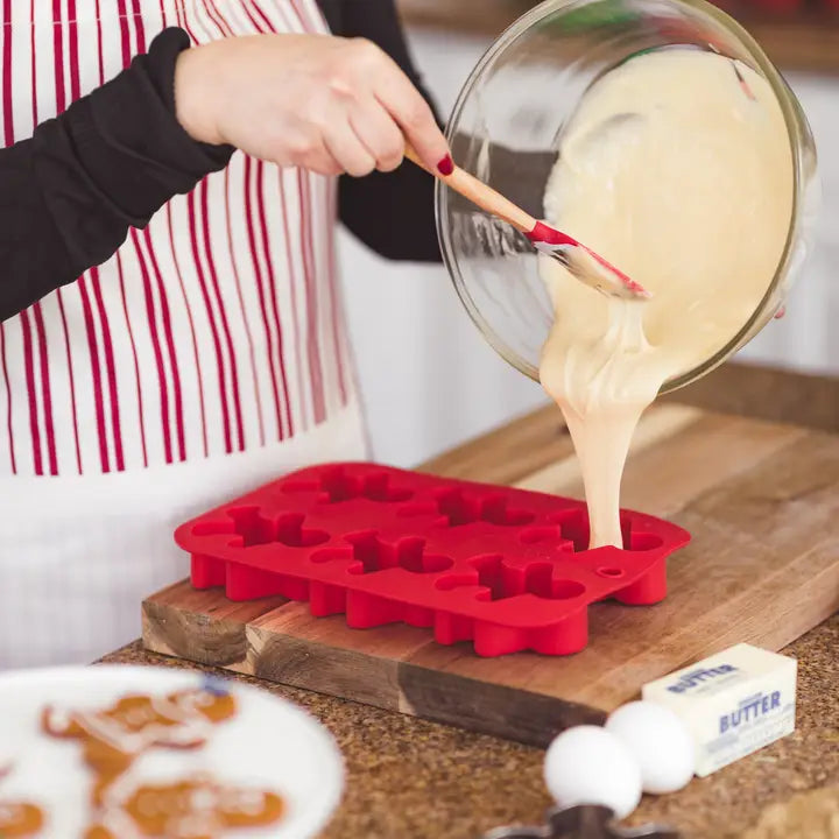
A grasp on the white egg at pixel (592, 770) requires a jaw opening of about 1.8 in.
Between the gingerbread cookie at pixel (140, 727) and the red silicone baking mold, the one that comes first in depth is the gingerbread cookie.
